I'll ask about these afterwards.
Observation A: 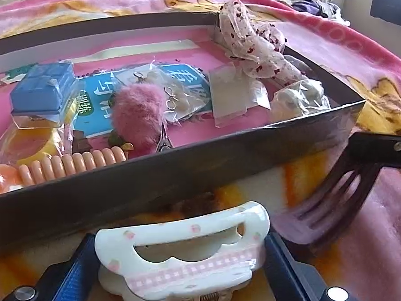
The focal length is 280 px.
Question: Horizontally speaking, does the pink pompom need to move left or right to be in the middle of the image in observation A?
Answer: right

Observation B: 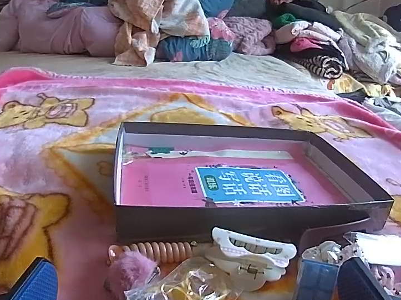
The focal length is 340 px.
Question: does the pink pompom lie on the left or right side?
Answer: left

